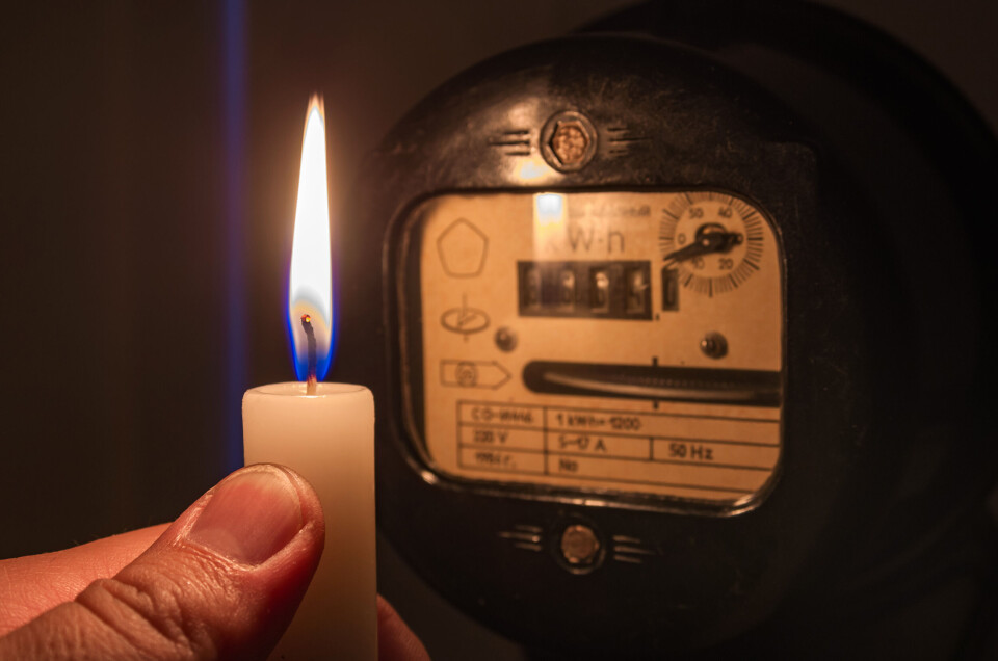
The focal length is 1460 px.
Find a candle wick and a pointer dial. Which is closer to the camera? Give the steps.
Candle wick: pixel (312, 361), depth ≈ 23.5 cm
Pointer dial: pixel (711, 241), depth ≈ 29.9 cm
Comparison: 23.5 < 29.9
Closer: candle wick
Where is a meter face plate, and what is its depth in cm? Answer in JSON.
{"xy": [595, 343], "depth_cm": 31.5}
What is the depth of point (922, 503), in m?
0.297
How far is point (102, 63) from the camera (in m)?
0.370
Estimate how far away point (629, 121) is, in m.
0.298
